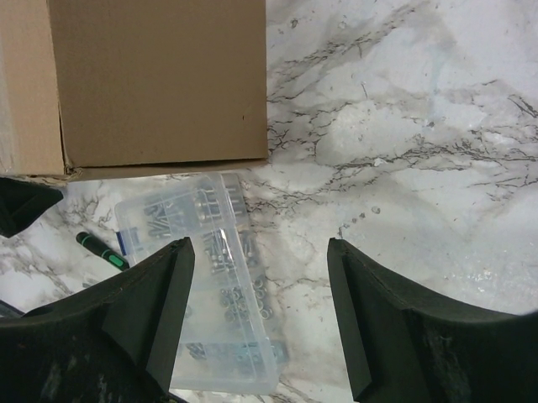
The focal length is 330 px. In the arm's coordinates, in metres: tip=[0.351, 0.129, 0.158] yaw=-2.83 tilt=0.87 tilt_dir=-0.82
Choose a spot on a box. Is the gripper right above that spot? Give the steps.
Box: at (118, 88)
Where the gripper would land: (343, 209)
Error right in the picture ≈ -0.069 m
Error up in the picture ≈ 0.076 m
Picture right, in the arm's axes = (cos(yaw), sin(yaw)) = (cos(-2.83), sin(-2.83)) = (-0.952, -0.307)
Picture up, in the arm's axes = (-sin(yaw), cos(yaw)) = (0.307, -0.952)
Move = error right × picture right + error up × picture up = -0.069 × (-0.952, -0.307) + 0.076 × (0.307, -0.952) = (0.089, -0.051) m
Goal = tip + move = (0.351, 0.129) + (0.089, -0.051) = (0.440, 0.078) m
Length of the move = √(0.089² + (-0.051)²) = 0.103 m
Lined up (within 0.02 m)? 0.103 ≥ 0.02, so no
